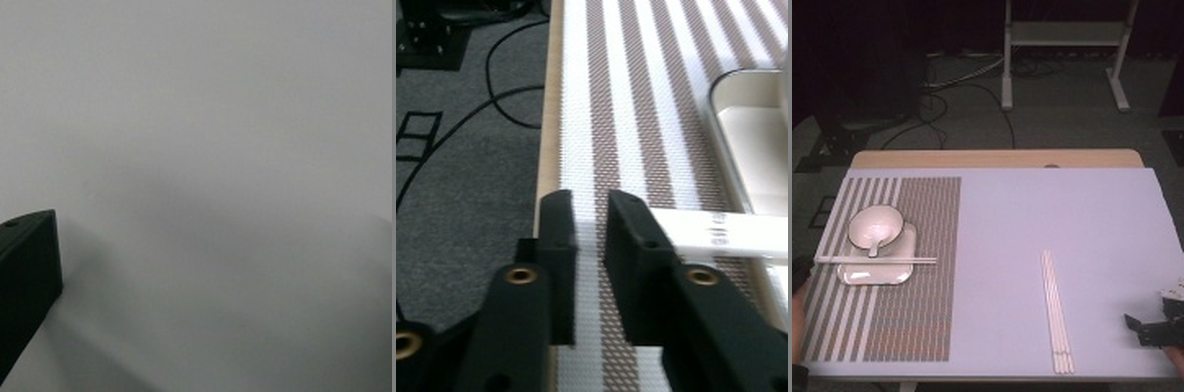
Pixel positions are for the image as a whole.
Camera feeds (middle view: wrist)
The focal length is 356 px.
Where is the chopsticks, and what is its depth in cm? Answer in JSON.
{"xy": [784, 239], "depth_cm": 11.6}
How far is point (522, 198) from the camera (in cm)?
99.6
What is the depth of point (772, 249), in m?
0.116
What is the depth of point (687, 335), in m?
0.062
